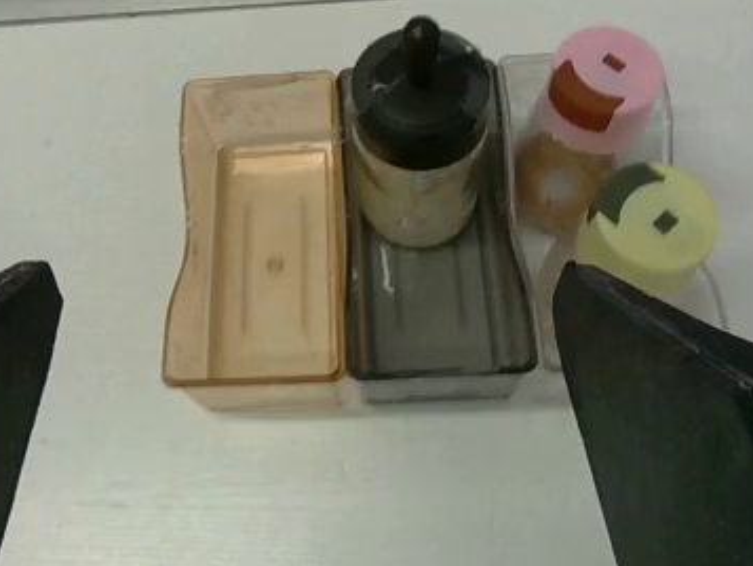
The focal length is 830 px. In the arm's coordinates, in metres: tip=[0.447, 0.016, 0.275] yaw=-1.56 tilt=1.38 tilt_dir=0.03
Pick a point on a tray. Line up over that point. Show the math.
Tray: pixel (260, 243)
Where the gripper would land: (373, 500)
Gap right in the picture ≈ -0.056 m
Gap up in the picture ≈ 0.132 m
Picture right, in the arm's axes = (cos(yaw), sin(yaw)) = (cos(-1.56), sin(-1.56)) = (0.011, -1.000)
Picture up, in the arm's axes = (-sin(yaw), cos(yaw)) = (1.000, 0.011)
Move = gap right × picture right + gap up × picture up = -0.056 × (0.011, -1.000) + 0.132 × (1.000, 0.011) = (0.131, 0.057) m
New position = tip + move = (0.447, 0.016) + (0.131, 0.057) = (0.578, 0.073) m
Length of the move = √(0.131² + 0.057²) = 0.143 m
Lined up to begin with (within 0.02 m)? 0.143 ≥ 0.02, so no
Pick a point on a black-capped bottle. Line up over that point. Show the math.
Black-capped bottle: pixel (420, 136)
Where the gripper would land: (373, 500)
Gap right in the picture ≈ 0.030 m
Gap up in the picture ≈ 0.129 m
Picture right, in the arm's axes = (cos(yaw), sin(yaw)) = (cos(-1.56), sin(-1.56)) = (0.011, -1.000)
Picture up, in the arm's axes = (-sin(yaw), cos(yaw)) = (1.000, 0.011)
Move = gap right × picture right + gap up × picture up = 0.030 × (0.011, -1.000) + 0.129 × (1.000, 0.011) = (0.129, -0.029) m
New position = tip + move = (0.447, 0.016) + (0.129, -0.029) = (0.576, -0.013) m
Length of the move = √(0.129² + (-0.029)²) = 0.132 m
Lined up to begin with (within 0.02 m)? 0.132 ≥ 0.02, so no
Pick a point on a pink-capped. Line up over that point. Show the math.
Pink-capped: pixel (606, 81)
Where the gripper would land: (373, 500)
Gap right in the picture ≈ 0.110 m
Gap up in the picture ≈ 0.149 m
Picture right, in the arm's axes = (cos(yaw), sin(yaw)) = (cos(-1.56), sin(-1.56)) = (0.011, -1.000)
Picture up, in the arm's axes = (-sin(yaw), cos(yaw)) = (1.000, 0.011)
Move = gap right × picture right + gap up × picture up = 0.110 × (0.011, -1.000) + 0.149 × (1.000, 0.011) = (0.150, -0.108) m
New position = tip + move = (0.447, 0.016) + (0.150, -0.108) = (0.597, -0.092) m
Length of the move = √(0.150² + (-0.108)²) = 0.185 m
Lined up to begin with (within 0.02 m)? 0.185 ≥ 0.02, so no
